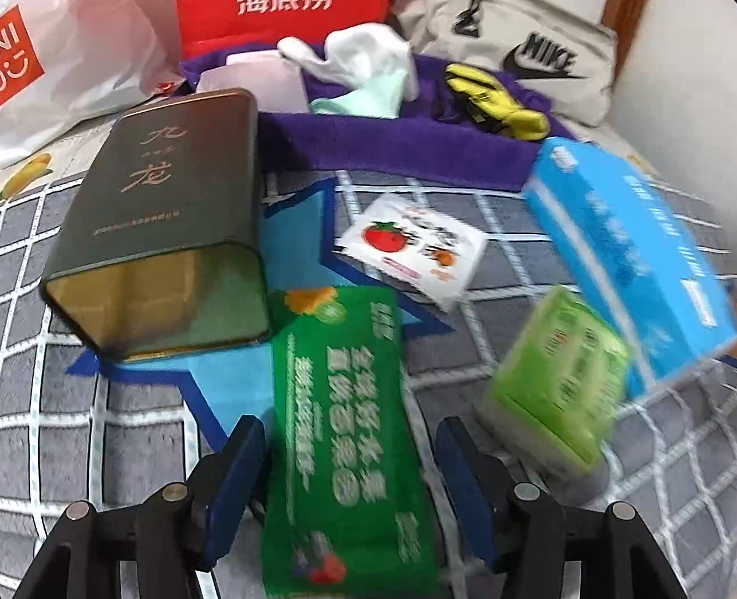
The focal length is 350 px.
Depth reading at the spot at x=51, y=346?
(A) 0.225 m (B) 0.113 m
B
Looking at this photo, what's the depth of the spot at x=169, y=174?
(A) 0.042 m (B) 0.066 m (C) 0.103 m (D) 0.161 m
C
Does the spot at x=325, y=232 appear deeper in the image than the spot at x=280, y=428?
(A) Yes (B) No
A
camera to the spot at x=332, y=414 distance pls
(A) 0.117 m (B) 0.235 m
A
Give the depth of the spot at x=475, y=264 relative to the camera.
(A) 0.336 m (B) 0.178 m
B
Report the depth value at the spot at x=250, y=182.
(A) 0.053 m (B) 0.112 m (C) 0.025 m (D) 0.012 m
B
